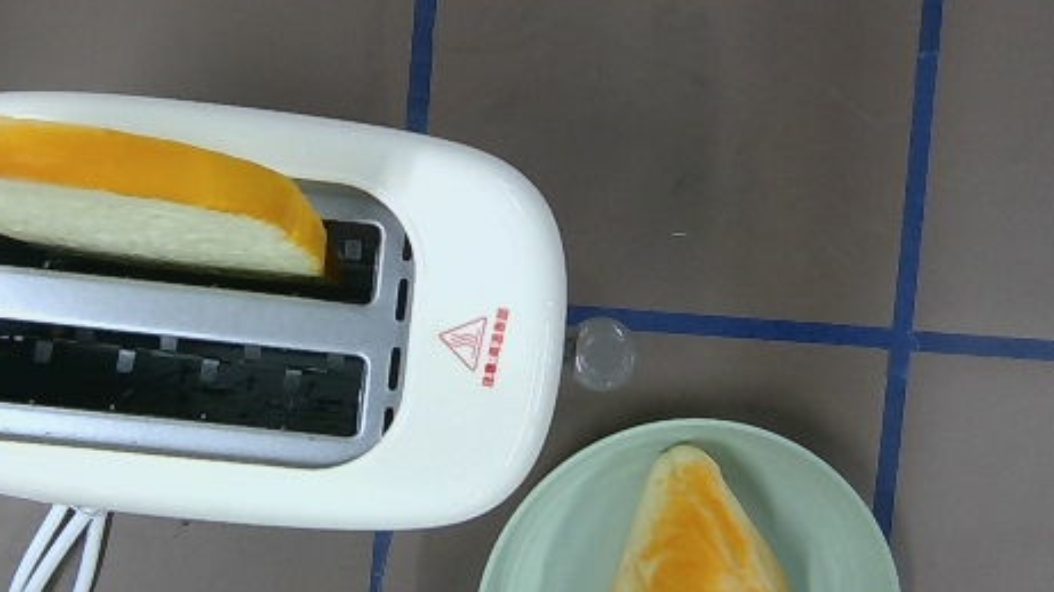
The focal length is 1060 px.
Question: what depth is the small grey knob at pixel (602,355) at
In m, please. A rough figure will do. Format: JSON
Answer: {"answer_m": 0.36}

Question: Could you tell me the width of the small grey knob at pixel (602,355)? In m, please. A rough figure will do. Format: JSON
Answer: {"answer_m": 0.02}

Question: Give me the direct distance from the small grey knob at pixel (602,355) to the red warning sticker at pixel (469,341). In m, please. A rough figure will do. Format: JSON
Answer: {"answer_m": 0.05}

